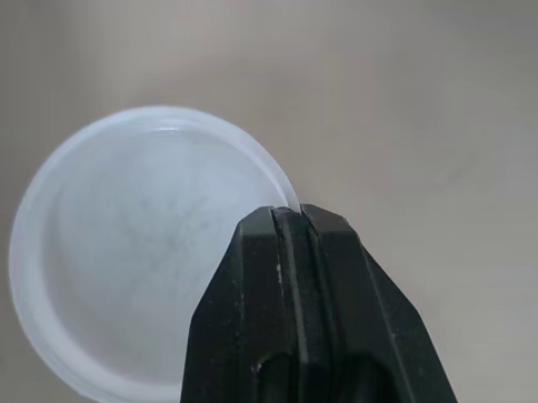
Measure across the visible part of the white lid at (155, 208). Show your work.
True size ~ 6.9 cm
Opposite edges: (57, 375), (211, 115)
Apparent size = sqrt((211 - 57)**2 + (375 - 115)**2) = 302 px
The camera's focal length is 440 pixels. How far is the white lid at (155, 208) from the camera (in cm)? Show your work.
Distance = focal length * true size / apparent size = 440 * 6.9 / 302 = 10.1 cm
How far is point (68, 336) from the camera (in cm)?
9.8
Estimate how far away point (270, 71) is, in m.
0.130
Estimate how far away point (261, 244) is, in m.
0.071
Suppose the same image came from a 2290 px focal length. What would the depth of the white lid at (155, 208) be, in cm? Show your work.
Distance = focal length * true size / apparent size = 2290 * 6.9 / 302 = 52.3 cm
